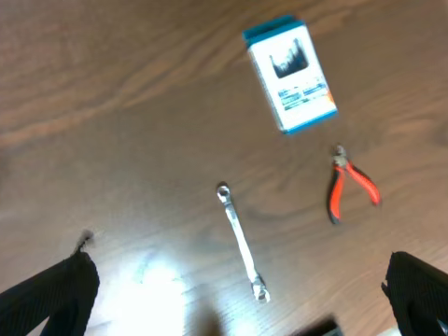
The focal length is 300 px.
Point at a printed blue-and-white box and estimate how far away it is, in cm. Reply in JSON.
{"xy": [280, 46], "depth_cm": 38.6}
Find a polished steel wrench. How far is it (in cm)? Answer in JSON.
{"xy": [259, 287], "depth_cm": 41.2}
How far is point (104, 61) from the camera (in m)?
0.368
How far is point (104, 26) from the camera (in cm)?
36.6
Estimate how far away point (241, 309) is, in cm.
41.2
